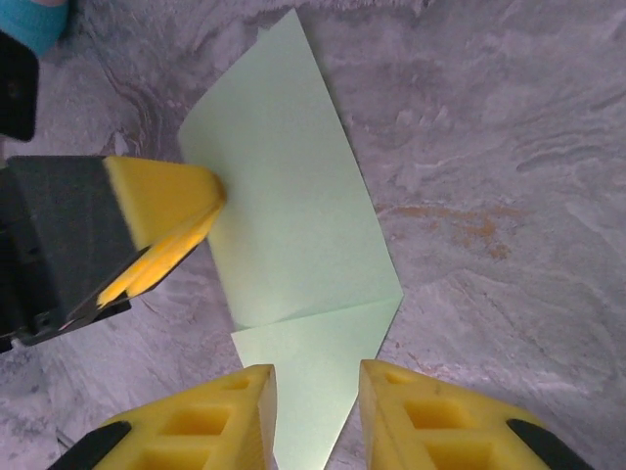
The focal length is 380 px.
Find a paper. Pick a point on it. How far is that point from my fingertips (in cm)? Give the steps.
Where the fingertips would meet: at (318, 380), depth ≈ 9.3 cm
Paper: at (309, 279), depth ≈ 15.4 cm
Forward = object depth − fingertip depth = 15.4 − 9.3 = 6.1 cm
Right of the fingertips ≈ -0.3 cm
Down from the fingertips ≈ -1.8 cm
Straight-line distance = √(forward² + right² + down²) = √(6.1² + (-0.3)² + (-1.8)²) = 6.4 cm
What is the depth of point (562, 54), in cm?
8.5
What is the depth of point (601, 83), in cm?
8.1
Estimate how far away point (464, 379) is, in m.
0.115
